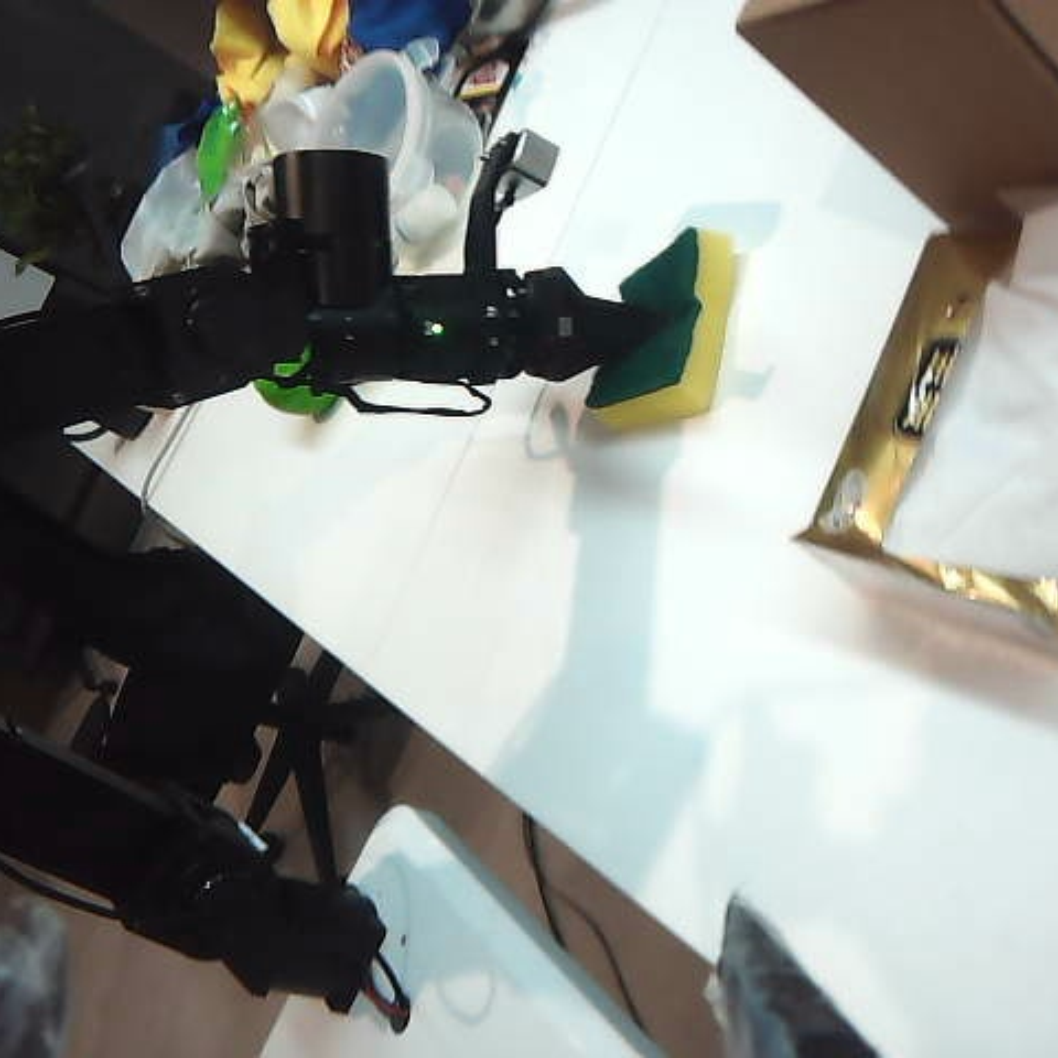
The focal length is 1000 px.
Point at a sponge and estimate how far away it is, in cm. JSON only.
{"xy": [664, 380], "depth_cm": 53.0}
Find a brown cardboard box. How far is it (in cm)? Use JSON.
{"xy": [977, 98], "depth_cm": 31.1}
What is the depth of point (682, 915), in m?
0.43
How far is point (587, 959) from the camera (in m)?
1.51
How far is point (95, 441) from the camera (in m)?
1.61
